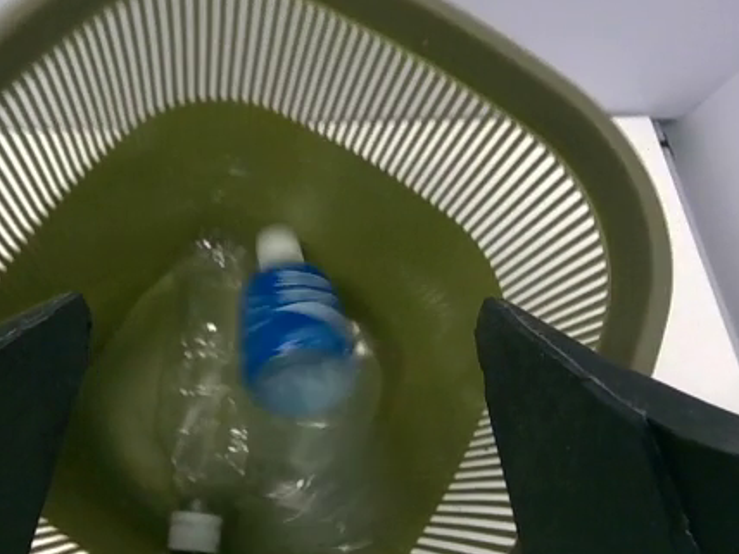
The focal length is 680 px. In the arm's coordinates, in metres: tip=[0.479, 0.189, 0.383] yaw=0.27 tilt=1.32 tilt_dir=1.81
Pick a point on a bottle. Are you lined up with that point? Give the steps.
Bottle: at (311, 368)
Spot straight below the gripper: (247, 465)
Gap right in the picture ≈ 0.032 m
Gap up in the picture ≈ 0.046 m
Picture right, in the arm's axes = (cos(yaw), sin(yaw)) = (cos(0.27), sin(0.27)) = (0.964, 0.267)
Picture up, in the arm's axes = (-sin(yaw), cos(yaw)) = (-0.267, 0.964)
Move = gap right × picture right + gap up × picture up = 0.032 × (0.964, 0.267) + 0.046 × (-0.267, 0.964) = (0.019, 0.053) m
New position = tip + move = (0.479, 0.189) + (0.019, 0.053) = (0.498, 0.242) m
Length of the move = √(0.019² + 0.053²) = 0.056 m
Lined up (within 0.02 m)? 0.056 ≥ 0.02, so no
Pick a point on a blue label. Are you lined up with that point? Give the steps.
Blue label: at (292, 304)
Spot straight below the gripper: (247, 465)
Gap right in the picture ≈ 0.020 m
Gap up in the picture ≈ 0.081 m
Picture right, in the arm's axes = (cos(yaw), sin(yaw)) = (cos(0.27), sin(0.27)) = (0.964, 0.267)
Picture up, in the arm's axes = (-sin(yaw), cos(yaw)) = (-0.267, 0.964)
Move = gap right × picture right + gap up × picture up = 0.020 × (0.964, 0.267) + 0.081 × (-0.267, 0.964) = (-0.002, 0.083) m
New position = tip + move = (0.479, 0.189) + (-0.002, 0.083) = (0.477, 0.272) m
Length of the move = √((-0.002)² + 0.083²) = 0.083 m
Lined up (within 0.02 m)? 0.083 ≥ 0.02, so no
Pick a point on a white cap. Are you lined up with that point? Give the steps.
White cap: at (277, 244)
Spot straight below the gripper: (247, 465)
Gap right in the picture ≈ 0.012 m
Gap up in the picture ≈ 0.129 m
Picture right, in the arm's axes = (cos(yaw), sin(yaw)) = (cos(0.27), sin(0.27)) = (0.964, 0.267)
Picture up, in the arm's axes = (-sin(yaw), cos(yaw)) = (-0.267, 0.964)
Move = gap right × picture right + gap up × picture up = 0.012 × (0.964, 0.267) + 0.129 × (-0.267, 0.964) = (-0.023, 0.128) m
New position = tip + move = (0.479, 0.189) + (-0.023, 0.128) = (0.456, 0.317) m
Length of the move = √((-0.023)² + 0.128²) = 0.130 m
Lined up (within 0.02 m)? 0.130 ≥ 0.02, so no
